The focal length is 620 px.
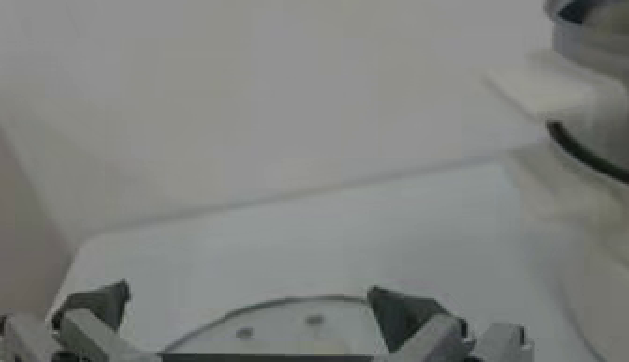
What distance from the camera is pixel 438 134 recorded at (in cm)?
68.1

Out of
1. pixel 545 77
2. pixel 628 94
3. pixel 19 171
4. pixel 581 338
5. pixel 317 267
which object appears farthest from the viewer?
pixel 19 171

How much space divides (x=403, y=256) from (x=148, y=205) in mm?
294

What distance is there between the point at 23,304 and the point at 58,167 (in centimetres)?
19.4

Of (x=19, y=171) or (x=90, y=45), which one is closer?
(x=90, y=45)

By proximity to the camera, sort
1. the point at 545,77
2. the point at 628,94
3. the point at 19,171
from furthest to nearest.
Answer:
the point at 19,171 > the point at 545,77 > the point at 628,94

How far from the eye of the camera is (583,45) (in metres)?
0.33

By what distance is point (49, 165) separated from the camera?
65.2 centimetres

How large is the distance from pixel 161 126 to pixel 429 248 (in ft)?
0.98

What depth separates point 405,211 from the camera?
2.050 feet

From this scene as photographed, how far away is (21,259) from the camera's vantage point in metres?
0.70

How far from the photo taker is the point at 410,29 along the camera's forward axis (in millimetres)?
632

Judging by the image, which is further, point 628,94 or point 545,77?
point 545,77

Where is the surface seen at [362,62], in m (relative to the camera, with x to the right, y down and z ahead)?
(0.047, -0.121, 0.640)

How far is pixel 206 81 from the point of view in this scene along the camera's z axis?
0.63m

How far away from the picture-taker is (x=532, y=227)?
0.57 m

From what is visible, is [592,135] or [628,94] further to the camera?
[592,135]

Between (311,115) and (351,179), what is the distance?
86 millimetres

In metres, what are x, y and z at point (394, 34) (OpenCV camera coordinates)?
(0.078, -0.148, 0.632)

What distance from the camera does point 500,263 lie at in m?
0.53

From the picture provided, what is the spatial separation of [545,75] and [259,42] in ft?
1.11

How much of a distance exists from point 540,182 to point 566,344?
0.13 metres

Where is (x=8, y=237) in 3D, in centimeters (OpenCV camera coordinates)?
(-35.8, 6.7, 68.3)
